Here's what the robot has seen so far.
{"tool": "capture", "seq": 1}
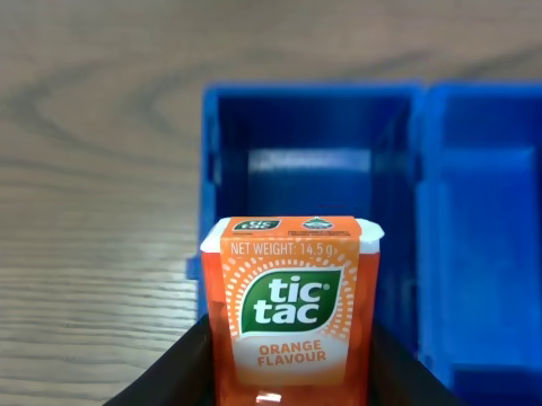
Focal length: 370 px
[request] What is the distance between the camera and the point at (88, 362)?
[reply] 236 mm from the camera.
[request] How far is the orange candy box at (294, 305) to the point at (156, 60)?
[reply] I'd say 245 mm.
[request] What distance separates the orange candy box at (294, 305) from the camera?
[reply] That's 70 mm.
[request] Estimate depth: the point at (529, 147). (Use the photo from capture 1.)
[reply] Maybe 221 mm.
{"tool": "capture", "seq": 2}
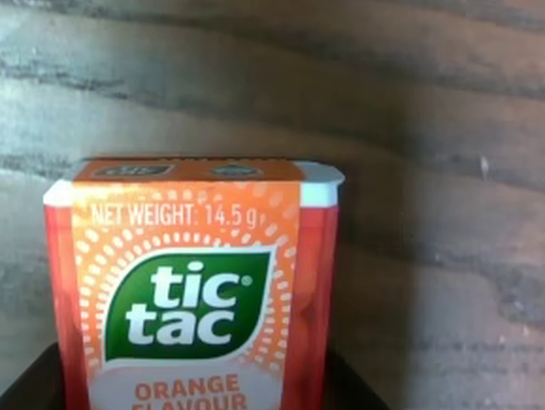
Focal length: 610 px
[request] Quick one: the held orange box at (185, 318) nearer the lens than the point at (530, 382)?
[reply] yep
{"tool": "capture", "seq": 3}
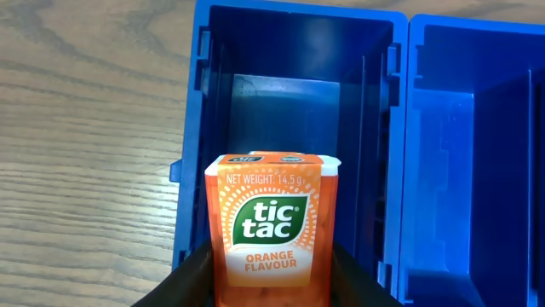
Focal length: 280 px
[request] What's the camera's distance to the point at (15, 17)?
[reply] That's 214 mm.
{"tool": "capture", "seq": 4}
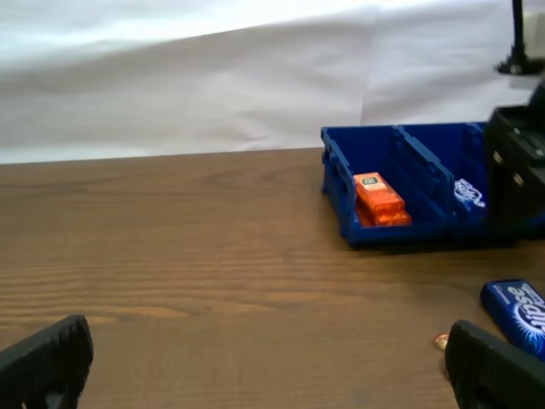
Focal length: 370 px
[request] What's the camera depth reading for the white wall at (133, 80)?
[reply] It's 550 mm away.
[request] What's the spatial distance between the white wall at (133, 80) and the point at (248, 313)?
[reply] The distance is about 409 mm.
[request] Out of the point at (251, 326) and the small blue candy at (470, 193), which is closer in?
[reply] It looks like the point at (251, 326) is nearer.
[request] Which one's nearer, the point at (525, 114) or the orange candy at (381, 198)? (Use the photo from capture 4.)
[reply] It's the point at (525, 114).
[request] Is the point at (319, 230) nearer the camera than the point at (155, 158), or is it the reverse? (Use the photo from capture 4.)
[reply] The closer one is the point at (319, 230).
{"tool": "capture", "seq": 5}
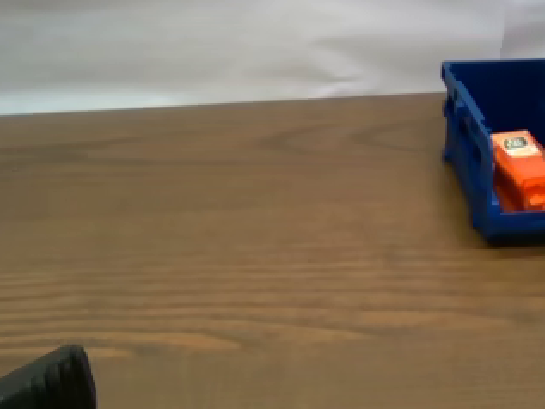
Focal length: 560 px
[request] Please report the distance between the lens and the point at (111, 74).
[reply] I'd estimate 623 mm.
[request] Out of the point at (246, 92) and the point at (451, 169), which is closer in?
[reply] It's the point at (451, 169).
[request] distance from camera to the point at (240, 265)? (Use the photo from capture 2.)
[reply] Looks like 77 mm.
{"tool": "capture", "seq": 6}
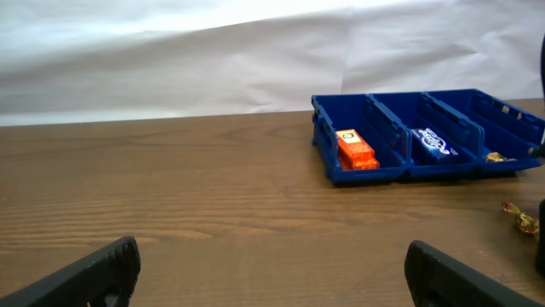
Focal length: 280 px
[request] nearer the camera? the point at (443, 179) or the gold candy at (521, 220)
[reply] Going with the gold candy at (521, 220).
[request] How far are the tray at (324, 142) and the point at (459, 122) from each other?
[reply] Roughly 191 mm in a straight line.
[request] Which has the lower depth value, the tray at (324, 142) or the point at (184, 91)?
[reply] Looks like the tray at (324, 142).
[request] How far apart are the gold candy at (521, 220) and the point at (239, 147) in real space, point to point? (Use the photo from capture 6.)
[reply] ~398 mm
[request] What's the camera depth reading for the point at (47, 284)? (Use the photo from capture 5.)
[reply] Somewhere near 400 mm.
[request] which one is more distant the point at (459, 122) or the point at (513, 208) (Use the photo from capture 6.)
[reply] The point at (459, 122), it's more distant.
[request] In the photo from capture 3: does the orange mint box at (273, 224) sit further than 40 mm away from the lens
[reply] yep
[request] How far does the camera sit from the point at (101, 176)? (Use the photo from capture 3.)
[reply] It's about 204 mm away.
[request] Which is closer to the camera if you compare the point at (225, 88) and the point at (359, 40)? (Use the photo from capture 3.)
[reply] That's the point at (359, 40).
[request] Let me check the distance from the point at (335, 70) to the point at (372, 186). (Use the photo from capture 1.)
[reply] The distance is about 85 mm.
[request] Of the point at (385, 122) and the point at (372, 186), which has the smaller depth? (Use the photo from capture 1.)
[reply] Closer: the point at (385, 122)
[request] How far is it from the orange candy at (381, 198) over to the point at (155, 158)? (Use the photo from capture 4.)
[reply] approx 380 mm
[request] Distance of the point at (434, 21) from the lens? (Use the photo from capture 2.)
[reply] Roughly 93 mm from the viewpoint.
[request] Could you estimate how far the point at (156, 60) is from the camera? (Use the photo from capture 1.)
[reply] Maybe 264 mm.
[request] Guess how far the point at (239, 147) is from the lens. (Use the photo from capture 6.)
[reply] It's about 500 mm away.
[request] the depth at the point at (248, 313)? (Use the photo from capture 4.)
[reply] Around 321 mm.
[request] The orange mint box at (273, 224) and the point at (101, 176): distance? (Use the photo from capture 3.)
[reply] It comes to 179 mm.
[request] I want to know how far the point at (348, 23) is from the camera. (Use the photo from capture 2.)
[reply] Roughly 91 mm.
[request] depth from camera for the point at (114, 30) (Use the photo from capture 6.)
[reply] Maybe 523 mm.
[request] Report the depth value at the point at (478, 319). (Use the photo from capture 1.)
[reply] It's roughly 217 mm from the lens.
